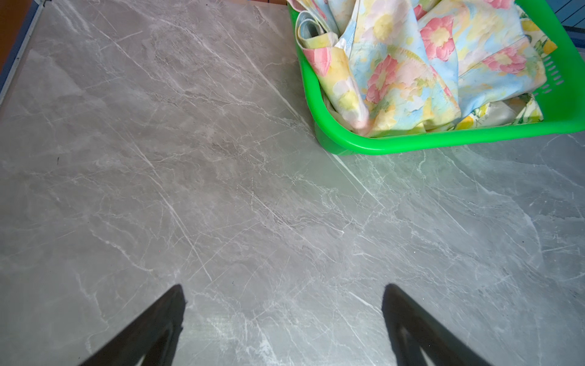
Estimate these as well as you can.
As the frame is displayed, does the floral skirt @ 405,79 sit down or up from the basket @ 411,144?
up
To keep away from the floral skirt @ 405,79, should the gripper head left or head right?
left
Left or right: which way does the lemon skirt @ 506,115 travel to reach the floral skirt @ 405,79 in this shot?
left
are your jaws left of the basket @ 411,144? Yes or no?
Yes.
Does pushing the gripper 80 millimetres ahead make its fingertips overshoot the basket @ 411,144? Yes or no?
No.
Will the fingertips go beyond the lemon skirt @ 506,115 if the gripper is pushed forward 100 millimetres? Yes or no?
No.
